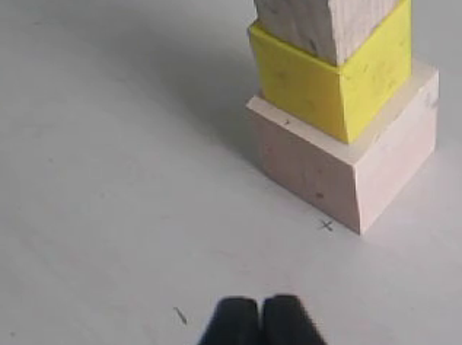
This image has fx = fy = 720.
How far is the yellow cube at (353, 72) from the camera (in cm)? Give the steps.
Actual span ≈ 8.3 cm
Edges: (261, 90), (410, 61)
Span in pixels = sqrt((410 - 261)^2 + (90 - 61)^2) = 152 px
Depth = focal length * actual span / span in pixels = 720 * 8.3 / 152 = 39.3 cm
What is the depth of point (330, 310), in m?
0.429
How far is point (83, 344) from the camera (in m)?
0.444
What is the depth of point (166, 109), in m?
0.540
